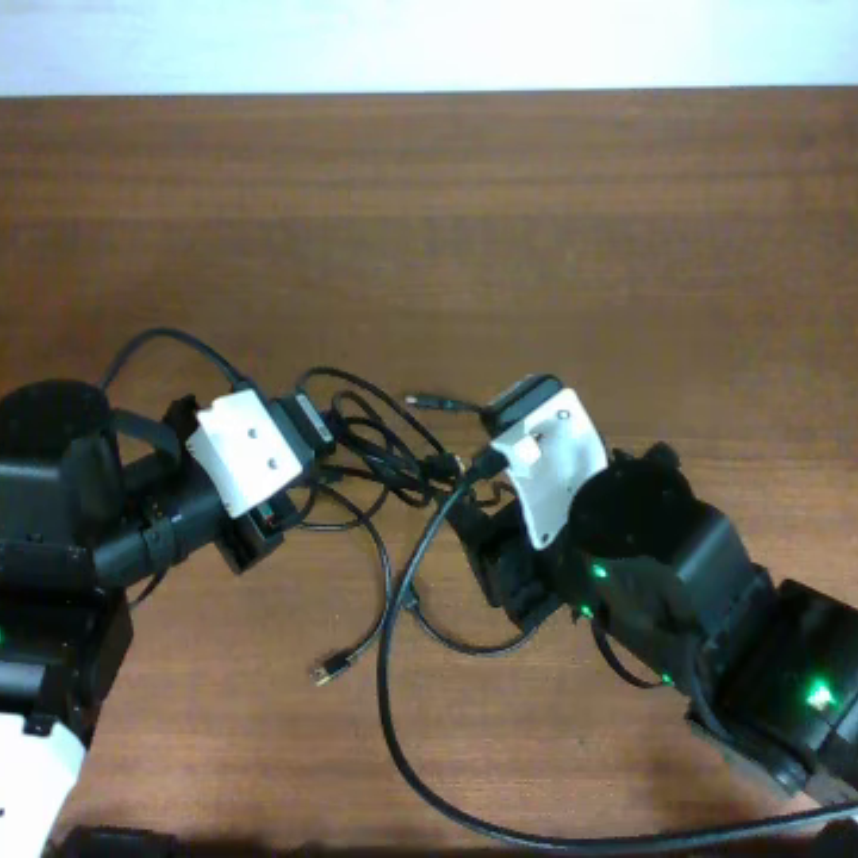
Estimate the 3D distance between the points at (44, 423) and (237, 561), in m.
0.16
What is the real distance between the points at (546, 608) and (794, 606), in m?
0.14
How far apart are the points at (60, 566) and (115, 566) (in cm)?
4.2
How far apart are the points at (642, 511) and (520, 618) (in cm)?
14.9
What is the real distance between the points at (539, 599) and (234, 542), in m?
0.18
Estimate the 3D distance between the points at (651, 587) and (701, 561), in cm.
3.2
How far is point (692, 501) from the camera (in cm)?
46.3
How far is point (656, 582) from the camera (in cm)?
46.8
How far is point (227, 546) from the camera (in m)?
0.65
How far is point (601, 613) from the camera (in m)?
0.55
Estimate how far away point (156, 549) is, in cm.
59.4
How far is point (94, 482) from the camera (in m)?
0.54
